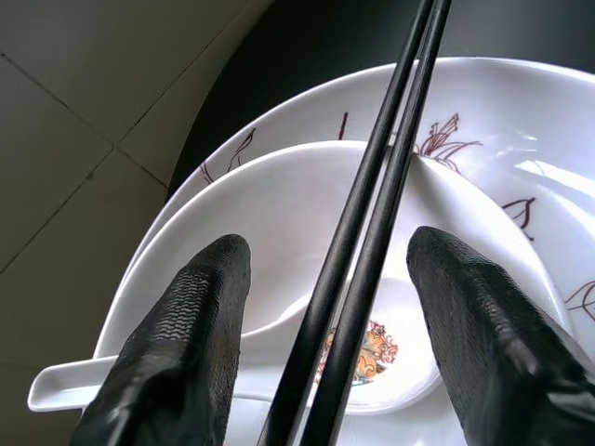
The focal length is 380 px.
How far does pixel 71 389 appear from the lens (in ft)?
0.38

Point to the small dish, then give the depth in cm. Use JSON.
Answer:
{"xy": [279, 203], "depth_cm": 15.0}

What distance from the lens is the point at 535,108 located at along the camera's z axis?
0.13 meters

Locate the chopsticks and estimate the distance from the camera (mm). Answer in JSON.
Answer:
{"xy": [382, 217], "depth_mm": 96}

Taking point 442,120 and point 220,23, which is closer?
point 442,120

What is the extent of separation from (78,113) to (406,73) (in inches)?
9.27

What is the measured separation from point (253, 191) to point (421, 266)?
0.235 ft

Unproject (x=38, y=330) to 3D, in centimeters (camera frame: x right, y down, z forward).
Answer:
(-21.1, 9.1, 31.4)

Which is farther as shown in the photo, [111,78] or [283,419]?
[111,78]

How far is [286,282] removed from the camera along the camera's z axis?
15.7 cm

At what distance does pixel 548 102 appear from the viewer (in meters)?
0.12

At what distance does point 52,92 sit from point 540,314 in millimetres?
291

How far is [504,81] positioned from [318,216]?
8.1 cm

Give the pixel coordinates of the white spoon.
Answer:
(372, 368)

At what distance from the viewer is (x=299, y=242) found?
0.16 m

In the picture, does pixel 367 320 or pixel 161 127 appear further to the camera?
pixel 161 127

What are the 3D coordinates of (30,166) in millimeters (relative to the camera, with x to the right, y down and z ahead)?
(-180, -36, 259)

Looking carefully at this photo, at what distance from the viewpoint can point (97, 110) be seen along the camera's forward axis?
10.69 inches

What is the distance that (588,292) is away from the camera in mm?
106

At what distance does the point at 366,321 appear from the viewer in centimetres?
8.2
